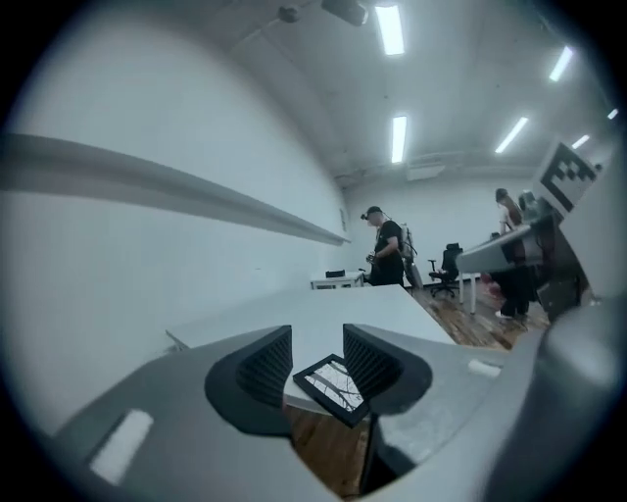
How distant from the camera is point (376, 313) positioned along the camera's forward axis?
0.548 metres

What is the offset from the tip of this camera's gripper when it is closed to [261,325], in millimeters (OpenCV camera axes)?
(-226, 245, 437)

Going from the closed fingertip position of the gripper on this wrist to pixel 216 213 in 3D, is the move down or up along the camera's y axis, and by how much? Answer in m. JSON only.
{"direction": "up", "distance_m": 0.299}

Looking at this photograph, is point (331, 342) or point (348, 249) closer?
point (331, 342)

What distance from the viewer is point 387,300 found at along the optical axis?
675 mm

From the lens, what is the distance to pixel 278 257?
132.3 cm

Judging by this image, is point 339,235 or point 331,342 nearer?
point 331,342

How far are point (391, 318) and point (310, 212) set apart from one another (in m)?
1.484

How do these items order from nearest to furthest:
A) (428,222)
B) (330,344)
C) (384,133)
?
(330,344) < (384,133) < (428,222)

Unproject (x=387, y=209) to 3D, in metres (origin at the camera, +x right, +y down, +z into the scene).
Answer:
(1.850, -1.088, 3.438)

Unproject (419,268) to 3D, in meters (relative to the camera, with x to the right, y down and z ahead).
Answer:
(2.576, 0.394, 3.151)

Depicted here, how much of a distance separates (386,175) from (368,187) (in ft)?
1.865

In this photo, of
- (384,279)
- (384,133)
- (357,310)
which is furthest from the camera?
(384,133)

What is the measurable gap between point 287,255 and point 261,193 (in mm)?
656

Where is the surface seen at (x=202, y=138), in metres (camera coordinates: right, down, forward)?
(-0.634, -0.642, 0.586)

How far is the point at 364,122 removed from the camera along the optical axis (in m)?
1.928

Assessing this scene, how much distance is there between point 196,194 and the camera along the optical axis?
695mm

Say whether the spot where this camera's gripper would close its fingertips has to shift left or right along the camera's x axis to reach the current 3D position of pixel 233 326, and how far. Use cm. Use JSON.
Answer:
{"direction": "left", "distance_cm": 34.8}

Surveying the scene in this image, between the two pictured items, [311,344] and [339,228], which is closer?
[311,344]

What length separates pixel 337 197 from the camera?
10.446 ft

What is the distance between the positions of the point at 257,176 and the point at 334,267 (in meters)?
2.068

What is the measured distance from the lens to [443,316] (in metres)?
1.559

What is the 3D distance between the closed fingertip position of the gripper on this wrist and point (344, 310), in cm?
58.9

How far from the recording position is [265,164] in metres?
1.078

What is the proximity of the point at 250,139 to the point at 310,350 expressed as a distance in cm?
137.9

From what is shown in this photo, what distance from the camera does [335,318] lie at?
1.851 feet

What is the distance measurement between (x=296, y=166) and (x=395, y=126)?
5.091ft
